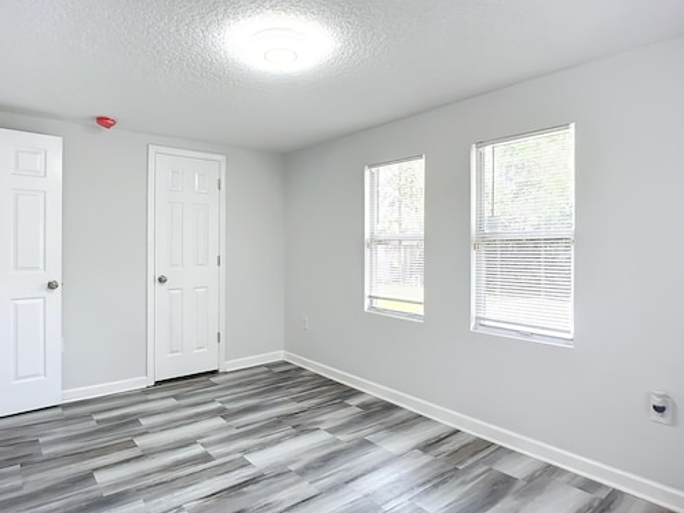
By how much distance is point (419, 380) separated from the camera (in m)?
3.45

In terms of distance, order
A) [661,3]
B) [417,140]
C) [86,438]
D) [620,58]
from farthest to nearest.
[417,140] > [86,438] > [620,58] > [661,3]

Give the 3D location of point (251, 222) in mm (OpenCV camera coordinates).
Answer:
(-994, -377, 4560)

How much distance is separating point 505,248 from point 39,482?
3107 mm

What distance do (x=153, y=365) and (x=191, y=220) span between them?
4.63ft

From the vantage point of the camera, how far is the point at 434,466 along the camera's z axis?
2.63 m

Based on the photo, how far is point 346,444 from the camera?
113 inches

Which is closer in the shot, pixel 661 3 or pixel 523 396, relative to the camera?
pixel 661 3

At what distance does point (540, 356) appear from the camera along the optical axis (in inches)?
108

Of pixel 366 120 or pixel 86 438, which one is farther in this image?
pixel 366 120

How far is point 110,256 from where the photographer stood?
12.0ft

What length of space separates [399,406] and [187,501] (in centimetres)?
186

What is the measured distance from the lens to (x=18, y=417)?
3.09 m

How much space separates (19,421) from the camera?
3.03 m

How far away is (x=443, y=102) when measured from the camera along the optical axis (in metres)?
3.13

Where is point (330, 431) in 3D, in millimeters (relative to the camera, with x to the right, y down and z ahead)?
(-89, 1227, 3069)

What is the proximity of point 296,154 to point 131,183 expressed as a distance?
174 cm

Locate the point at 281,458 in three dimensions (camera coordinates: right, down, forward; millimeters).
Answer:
(-381, 1239, 2655)

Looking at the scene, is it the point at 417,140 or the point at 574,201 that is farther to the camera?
the point at 417,140

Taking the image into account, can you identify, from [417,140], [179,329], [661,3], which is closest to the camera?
[661,3]

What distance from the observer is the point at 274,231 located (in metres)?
4.76

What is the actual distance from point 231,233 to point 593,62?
3.32 metres

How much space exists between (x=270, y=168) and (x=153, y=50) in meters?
2.53
